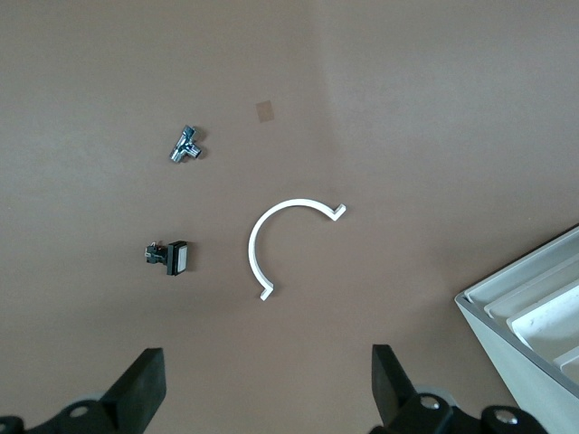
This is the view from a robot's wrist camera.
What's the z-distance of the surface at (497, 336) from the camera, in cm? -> 45.2 cm
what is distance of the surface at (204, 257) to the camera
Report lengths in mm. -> 570 mm
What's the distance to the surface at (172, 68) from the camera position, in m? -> 0.529 m
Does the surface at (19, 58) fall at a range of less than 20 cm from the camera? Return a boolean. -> false
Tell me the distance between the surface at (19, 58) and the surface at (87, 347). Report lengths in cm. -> 47.2 cm
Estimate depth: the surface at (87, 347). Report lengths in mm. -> 593 mm
